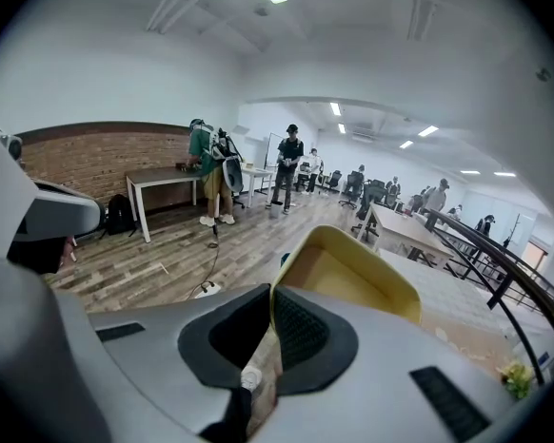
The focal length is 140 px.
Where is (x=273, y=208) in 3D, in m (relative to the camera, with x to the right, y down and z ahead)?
(-0.064, -0.249, 2.769)

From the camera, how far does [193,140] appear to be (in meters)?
1.457

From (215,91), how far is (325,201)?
4.377 meters

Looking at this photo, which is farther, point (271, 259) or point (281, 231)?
point (281, 231)

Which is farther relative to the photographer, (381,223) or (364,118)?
(364,118)

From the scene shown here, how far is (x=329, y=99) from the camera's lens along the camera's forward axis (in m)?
1.658

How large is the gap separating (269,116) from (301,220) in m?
2.870

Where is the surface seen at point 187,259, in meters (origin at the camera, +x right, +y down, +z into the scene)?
(-0.959, 0.416, 1.383)

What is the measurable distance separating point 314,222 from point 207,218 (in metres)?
2.023

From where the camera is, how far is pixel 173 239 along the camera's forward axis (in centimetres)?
160.1

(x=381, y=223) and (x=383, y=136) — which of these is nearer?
(x=381, y=223)

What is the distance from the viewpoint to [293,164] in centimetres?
278.8

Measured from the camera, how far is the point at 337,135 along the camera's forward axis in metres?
5.628

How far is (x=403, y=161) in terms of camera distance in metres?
4.576

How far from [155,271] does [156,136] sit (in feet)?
6.293

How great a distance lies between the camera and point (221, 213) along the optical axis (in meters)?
2.386

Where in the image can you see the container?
[352, 278]

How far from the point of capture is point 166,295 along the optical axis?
3.110ft
